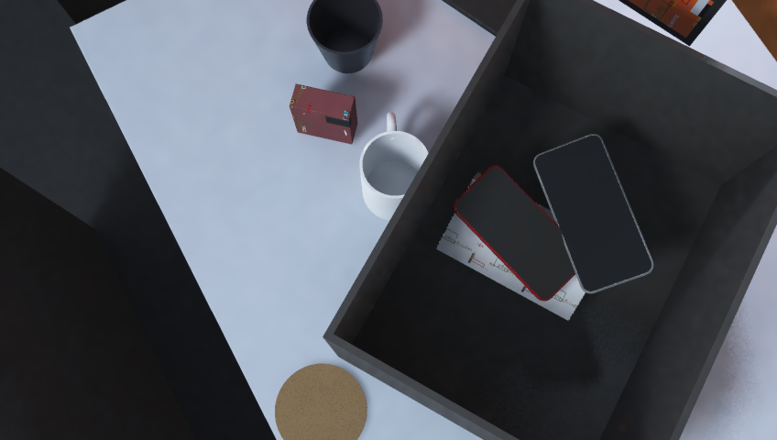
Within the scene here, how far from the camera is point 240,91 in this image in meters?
0.970

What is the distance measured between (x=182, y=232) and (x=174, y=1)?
299mm

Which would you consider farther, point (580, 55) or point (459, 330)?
point (459, 330)

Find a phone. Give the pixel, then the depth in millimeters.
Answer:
(593, 214), 834 millimeters

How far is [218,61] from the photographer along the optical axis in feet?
3.214

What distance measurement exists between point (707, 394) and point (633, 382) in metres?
0.096

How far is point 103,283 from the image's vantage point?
1.455 m

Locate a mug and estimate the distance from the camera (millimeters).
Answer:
(389, 168), 942 millimeters

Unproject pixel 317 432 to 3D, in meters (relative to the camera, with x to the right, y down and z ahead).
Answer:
(-0.077, 0.231, 0.868)

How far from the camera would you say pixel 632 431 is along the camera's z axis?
0.768m

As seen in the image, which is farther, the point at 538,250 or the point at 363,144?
the point at 363,144

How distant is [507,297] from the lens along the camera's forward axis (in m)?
0.905

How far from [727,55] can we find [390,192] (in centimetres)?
45.2

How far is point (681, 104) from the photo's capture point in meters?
0.826

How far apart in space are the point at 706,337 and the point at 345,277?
39.4 cm

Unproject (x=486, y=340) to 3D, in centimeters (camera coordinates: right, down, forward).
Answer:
(11.0, 13.5, 89.4)

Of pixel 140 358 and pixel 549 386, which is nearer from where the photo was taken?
pixel 549 386

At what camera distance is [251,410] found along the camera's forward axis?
152.5cm

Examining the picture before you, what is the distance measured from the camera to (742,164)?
871 millimetres
